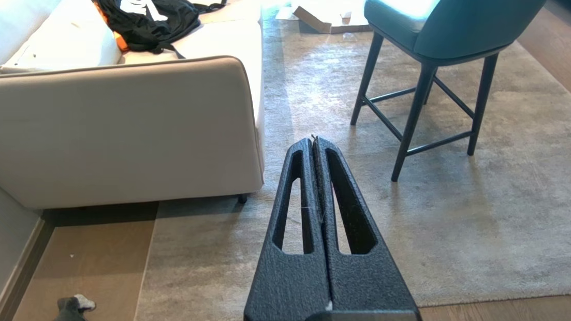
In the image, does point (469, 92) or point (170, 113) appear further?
point (469, 92)

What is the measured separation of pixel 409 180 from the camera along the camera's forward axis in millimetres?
1345

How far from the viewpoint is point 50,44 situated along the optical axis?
0.954m

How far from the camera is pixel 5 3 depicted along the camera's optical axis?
96.1 cm

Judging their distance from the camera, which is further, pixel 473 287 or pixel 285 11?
pixel 285 11

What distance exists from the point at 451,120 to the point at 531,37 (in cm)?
102.1

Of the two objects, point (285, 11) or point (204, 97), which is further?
point (285, 11)

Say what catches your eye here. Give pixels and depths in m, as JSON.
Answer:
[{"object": "limp grey-and-black cloth", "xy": [74, 315], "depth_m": 1.012}, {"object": "light brown wood-plank floor", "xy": [93, 259], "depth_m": 1.195}]

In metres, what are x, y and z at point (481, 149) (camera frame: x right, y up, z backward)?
(0.848, 0.045, -1.437)

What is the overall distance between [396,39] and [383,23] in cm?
7.7

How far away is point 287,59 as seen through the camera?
6.433 ft

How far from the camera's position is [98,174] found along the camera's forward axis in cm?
104.8

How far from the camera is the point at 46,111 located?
85.0 centimetres

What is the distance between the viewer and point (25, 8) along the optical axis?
1.025 m

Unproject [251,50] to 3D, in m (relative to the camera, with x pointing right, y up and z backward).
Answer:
(-0.131, 0.421, -1.289)

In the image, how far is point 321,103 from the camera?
1691 millimetres

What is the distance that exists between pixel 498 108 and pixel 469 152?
377mm

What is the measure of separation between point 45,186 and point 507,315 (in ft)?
4.965
